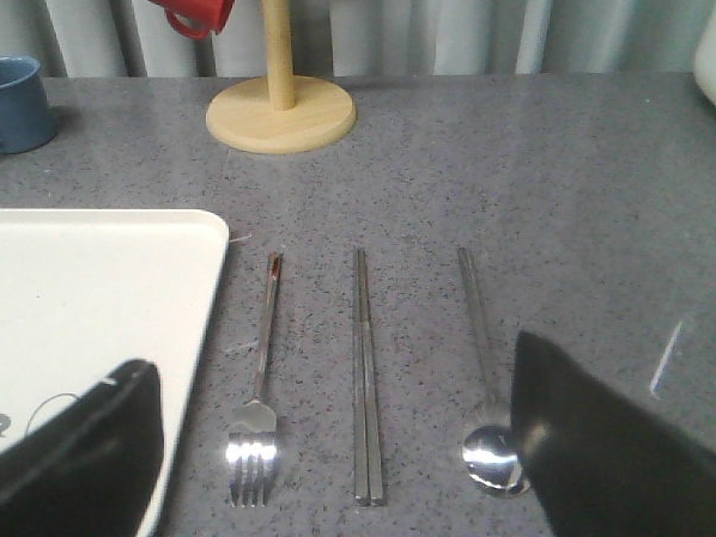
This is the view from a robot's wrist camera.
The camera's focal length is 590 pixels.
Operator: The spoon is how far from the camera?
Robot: The camera is 305 mm from the spoon.
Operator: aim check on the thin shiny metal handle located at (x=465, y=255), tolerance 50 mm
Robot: Nope
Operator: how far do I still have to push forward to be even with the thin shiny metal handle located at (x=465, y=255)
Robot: Approximately 296 mm.
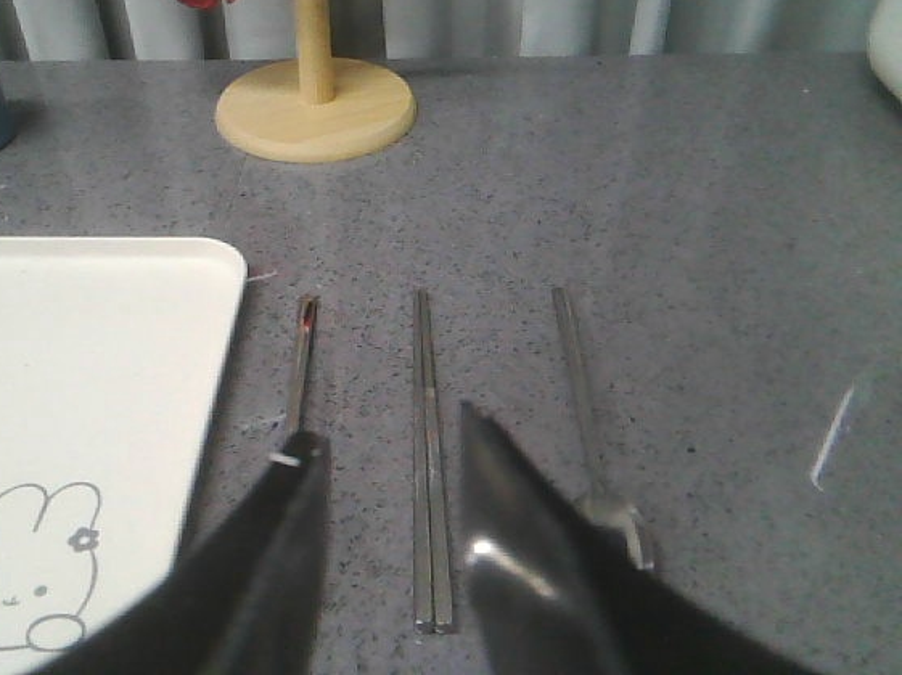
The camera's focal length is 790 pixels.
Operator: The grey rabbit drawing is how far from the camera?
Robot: The camera is 299 mm from the grey rabbit drawing.
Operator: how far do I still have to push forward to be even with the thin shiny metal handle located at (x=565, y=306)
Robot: Approximately 289 mm.
